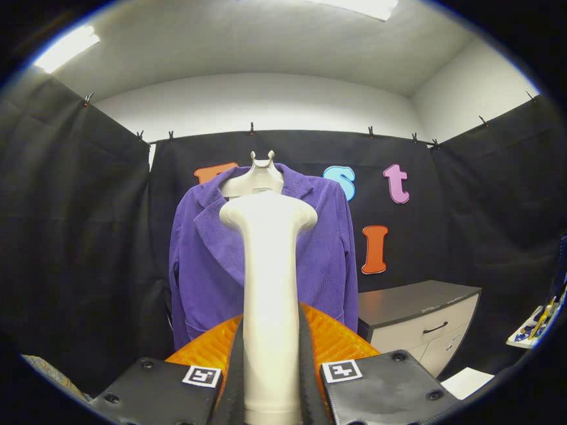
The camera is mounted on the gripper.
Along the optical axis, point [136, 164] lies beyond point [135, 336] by thirty-three centimetres.
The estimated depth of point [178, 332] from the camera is forty-three centimetres.
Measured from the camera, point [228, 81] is one hundred eighty-six centimetres away.
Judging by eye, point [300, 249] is forty-five centimetres from the camera.
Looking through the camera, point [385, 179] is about one hundred twenty centimetres away.
